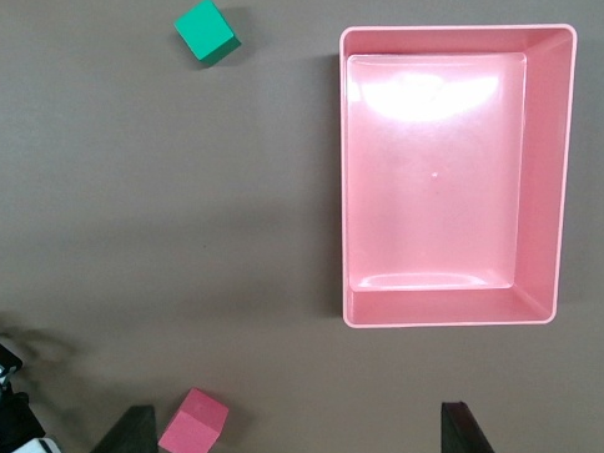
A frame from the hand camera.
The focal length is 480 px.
**how far away is point x=366, y=73 from the glossy pink plastic bin at x=553, y=182
Give it in meters.**
around 0.250 meters

**For the log: distance between point x=71, y=230 and point x=587, y=0 (meters)?**
around 0.696 meters

**what is distance of the glossy pink plastic bin at x=553, y=182 to the camera
Give it in meters.**
around 0.517 meters

**Find the distance between point x=182, y=331 and the camera. Give it in meters.**
around 0.660 meters

